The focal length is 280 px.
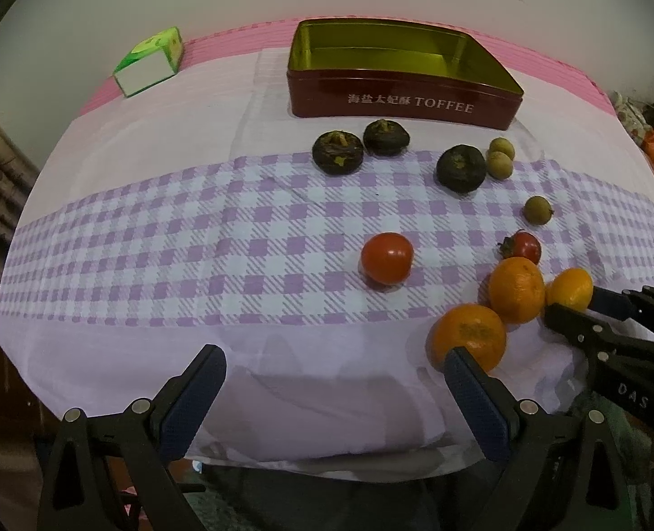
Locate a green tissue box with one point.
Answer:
[150, 61]

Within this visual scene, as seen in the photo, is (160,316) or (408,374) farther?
(160,316)

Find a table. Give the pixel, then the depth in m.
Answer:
(108, 368), 0.152 m

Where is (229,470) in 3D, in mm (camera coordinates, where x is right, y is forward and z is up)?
(-59, 123, -121)

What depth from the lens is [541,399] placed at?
0.130 m

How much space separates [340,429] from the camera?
13.6cm

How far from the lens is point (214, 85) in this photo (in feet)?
0.896

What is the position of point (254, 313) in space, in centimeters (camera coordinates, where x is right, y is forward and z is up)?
(-4.5, 16.5, -2.9)

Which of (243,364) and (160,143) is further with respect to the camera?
(160,143)

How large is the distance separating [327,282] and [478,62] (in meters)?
0.346

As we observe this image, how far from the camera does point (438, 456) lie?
111 mm

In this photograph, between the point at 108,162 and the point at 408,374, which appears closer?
the point at 408,374

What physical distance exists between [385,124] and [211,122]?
6.91 inches

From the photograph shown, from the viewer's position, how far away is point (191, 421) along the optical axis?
0.075m

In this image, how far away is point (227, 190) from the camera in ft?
0.663

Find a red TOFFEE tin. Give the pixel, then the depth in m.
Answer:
(405, 98), 0.207 m

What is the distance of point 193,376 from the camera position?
8.4 centimetres

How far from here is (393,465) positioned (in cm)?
11.6

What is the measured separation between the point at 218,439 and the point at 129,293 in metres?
0.128

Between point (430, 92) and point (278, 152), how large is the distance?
5.71 inches

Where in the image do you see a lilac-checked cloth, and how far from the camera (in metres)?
(197, 243), 0.186 metres
